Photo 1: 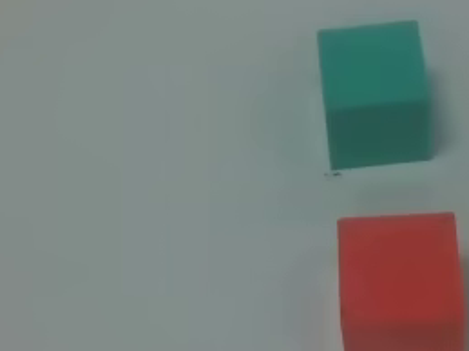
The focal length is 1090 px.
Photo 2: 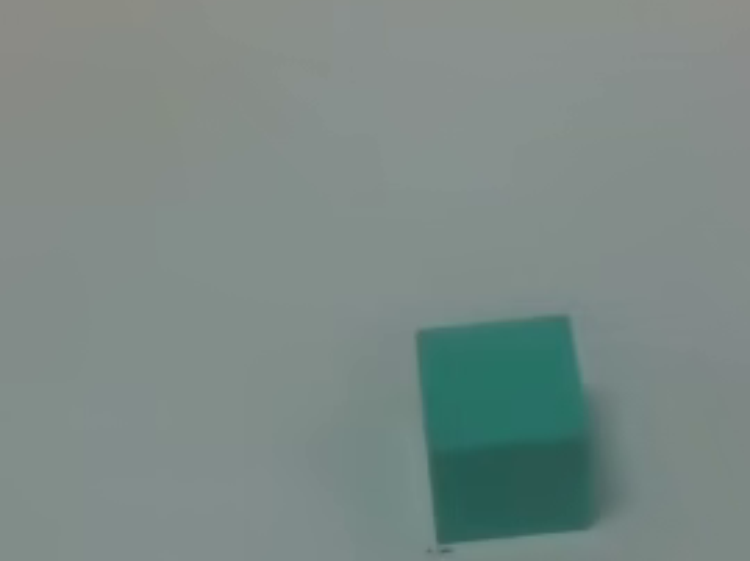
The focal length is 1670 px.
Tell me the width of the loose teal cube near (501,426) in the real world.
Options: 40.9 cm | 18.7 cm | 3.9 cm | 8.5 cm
3.9 cm
